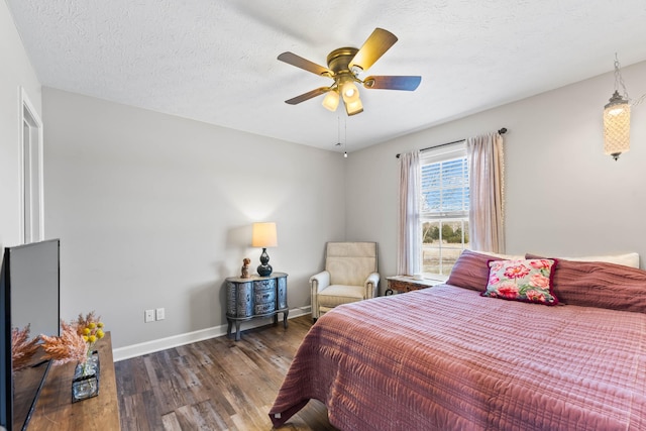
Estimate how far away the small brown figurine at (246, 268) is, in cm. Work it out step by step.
Opposite edges: (246, 257), (244, 278)
Actual span ≈ 25.6 cm
Apparent span = √((246 − 244)² + (278 − 257)²) = 21 px
Focal length ≈ 290 px
Depth = focal length × actual span ÷ apparent span = 290 × 25.6 ÷ 21 = 353.5 cm
